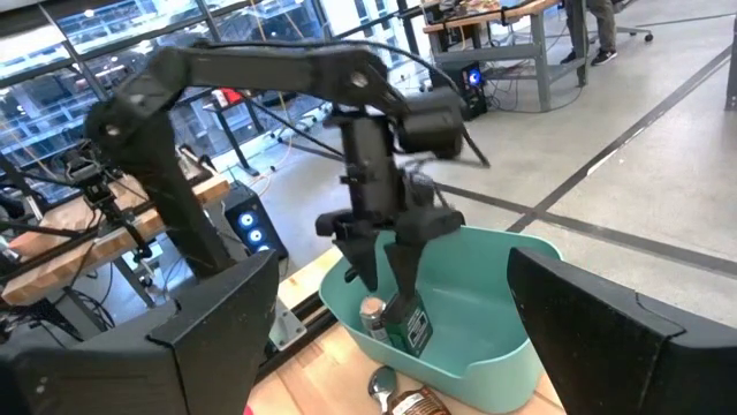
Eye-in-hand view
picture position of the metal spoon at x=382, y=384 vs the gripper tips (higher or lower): lower
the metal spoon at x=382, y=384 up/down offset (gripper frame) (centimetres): 32 down
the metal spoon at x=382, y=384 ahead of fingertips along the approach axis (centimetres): 26
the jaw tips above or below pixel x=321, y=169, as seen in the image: below
